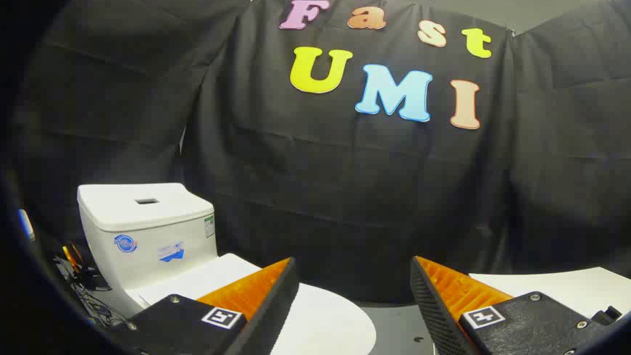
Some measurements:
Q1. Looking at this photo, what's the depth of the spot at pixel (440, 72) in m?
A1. 0.962

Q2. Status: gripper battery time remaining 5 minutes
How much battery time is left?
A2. The gripper has 5 minutes of battery time left.

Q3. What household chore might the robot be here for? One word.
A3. Cleaning

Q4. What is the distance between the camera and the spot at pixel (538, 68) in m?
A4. 0.688

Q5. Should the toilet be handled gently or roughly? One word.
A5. Gently

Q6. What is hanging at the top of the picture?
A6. Colourful letters

